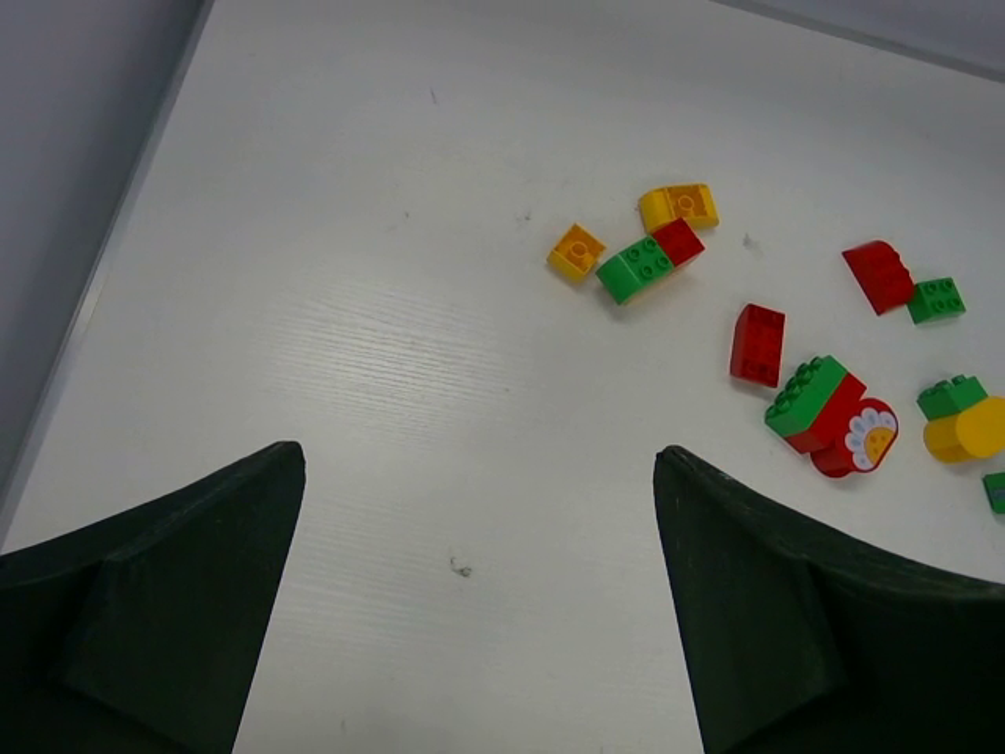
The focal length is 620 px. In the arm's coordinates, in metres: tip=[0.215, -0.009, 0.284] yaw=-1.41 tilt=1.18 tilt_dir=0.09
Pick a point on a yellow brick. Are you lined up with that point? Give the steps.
Yellow brick: at (688, 200)
Where the gripper would land if it went straight down: (422, 530)
Offset right in the image ≈ 0.203 m
Offset up in the image ≈ 0.259 m
Image right, in the arm's axes = (cos(yaw), sin(yaw)) = (cos(-1.41), sin(-1.41)) = (0.160, -0.987)
Image up, in the arm's axes = (-sin(yaw), cos(yaw)) = (0.987, 0.160)
Move = offset right × image right + offset up × image up = 0.203 × (0.160, -0.987) + 0.259 × (0.987, 0.160) = (0.288, -0.159) m
Target = tip + move = (0.215, -0.009) + (0.288, -0.159) = (0.503, -0.168) m
Distance to move = √(0.288² + (-0.159)²) = 0.329 m
Lined up (within 0.02 m)? 0.329 ≥ 0.02, so no
